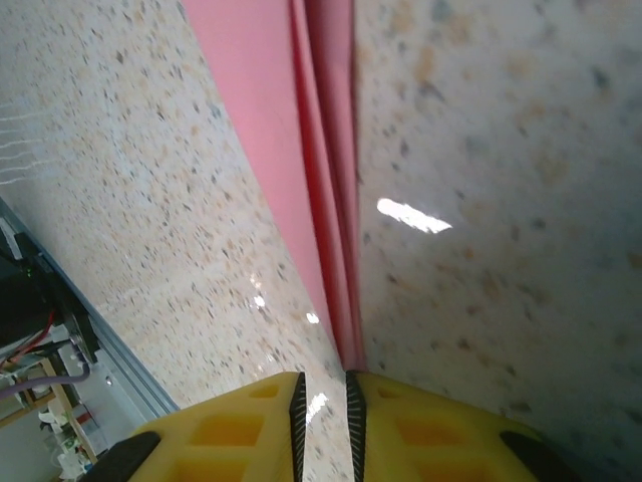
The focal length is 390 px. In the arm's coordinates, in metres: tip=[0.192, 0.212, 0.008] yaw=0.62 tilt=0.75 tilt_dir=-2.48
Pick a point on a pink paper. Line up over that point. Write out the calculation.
Pink paper: at (279, 57)
Where the gripper would land: (343, 377)
Offset right in the image ≈ -0.015 m
Offset up in the image ≈ 0.071 m
Image right, in the arm's axes = (cos(yaw), sin(yaw)) = (cos(0.62), sin(0.62)) = (0.814, 0.581)
Image up, in the arm's axes = (-sin(yaw), cos(yaw)) = (-0.581, 0.814)
Move = offset right * image right + offset up * image up = -0.015 * (0.814, 0.581) + 0.071 * (-0.581, 0.814) = (-0.053, 0.049) m
Goal = tip + move = (0.192, 0.212) + (-0.053, 0.049) = (0.139, 0.261) m
Length of the move = sqrt((-0.053)^2 + 0.049^2) = 0.072 m
Already lined up (within 0.02 m)? 0.072 >= 0.02, so no
